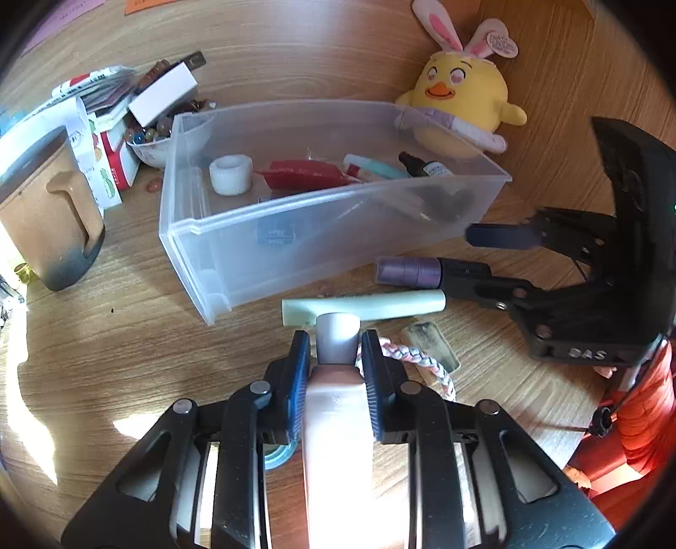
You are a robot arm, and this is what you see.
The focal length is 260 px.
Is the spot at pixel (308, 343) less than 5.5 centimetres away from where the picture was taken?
no
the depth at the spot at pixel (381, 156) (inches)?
11.8
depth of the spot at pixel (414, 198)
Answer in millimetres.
145
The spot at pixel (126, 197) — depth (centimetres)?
20.2
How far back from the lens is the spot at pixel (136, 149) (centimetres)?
18.0
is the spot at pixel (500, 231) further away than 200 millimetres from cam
no
